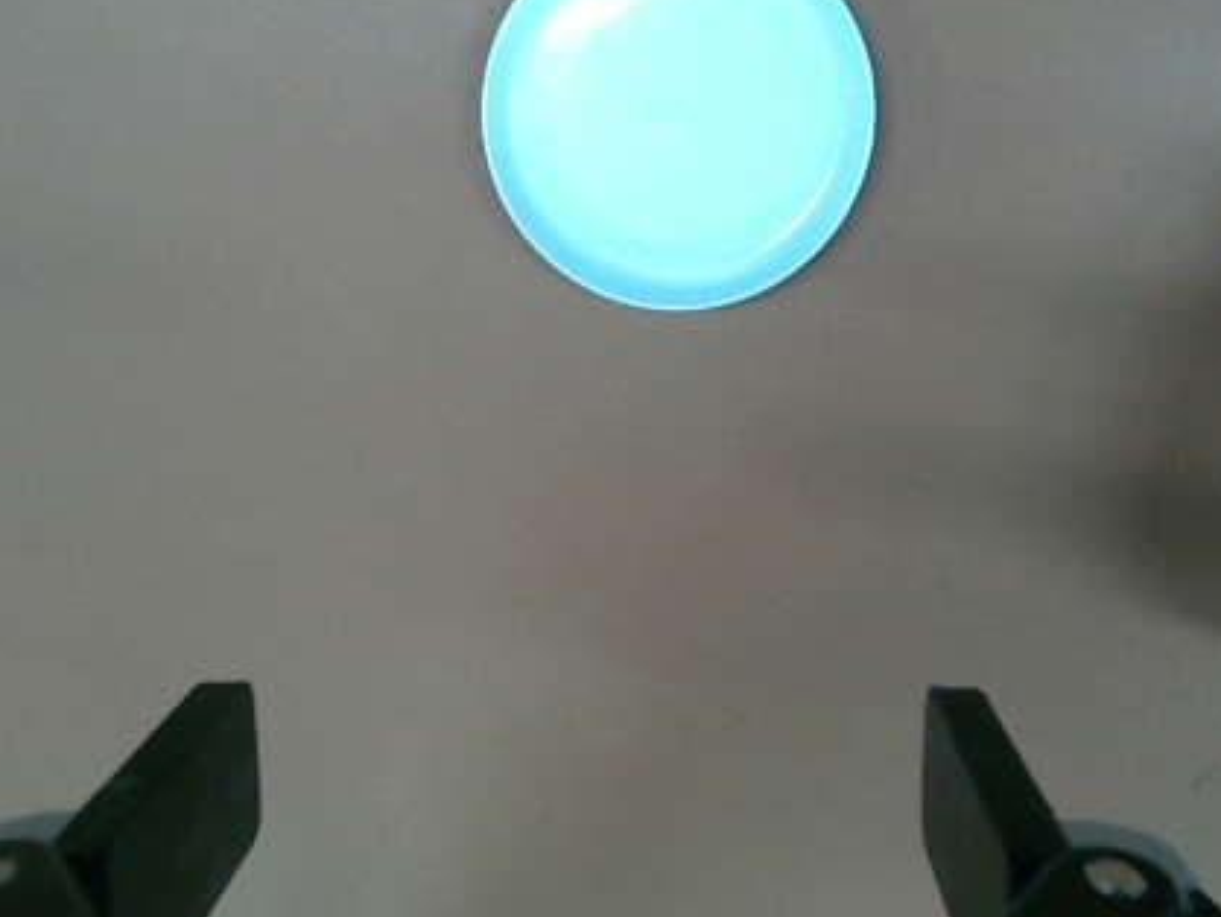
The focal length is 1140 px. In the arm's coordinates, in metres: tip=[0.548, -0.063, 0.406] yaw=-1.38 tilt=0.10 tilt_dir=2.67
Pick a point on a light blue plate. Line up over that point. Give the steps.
Light blue plate: pixel (682, 106)
Where the gripper would land: (689, 310)
Offset right in the picture ≈ -0.002 m
Offset up in the picture ≈ 0.101 m
Picture right, in the arm's axes = (cos(yaw), sin(yaw)) = (cos(-1.38), sin(-1.38)) = (0.190, -0.982)
Picture up, in the arm's axes = (-sin(yaw), cos(yaw)) = (0.982, 0.190)
Move = offset right · picture right + offset up · picture up = -0.002 · (0.190, -0.982) + 0.101 · (0.982, 0.190) = (0.099, 0.021) m
Target = tip + move = (0.548, -0.063) + (0.099, 0.021) = (0.647, -0.042) m
Length of the move = √(0.099² + 0.021²) = 0.101 m
Lined up before the move (within 0.02 m)? 0.101 ≥ 0.02, so no
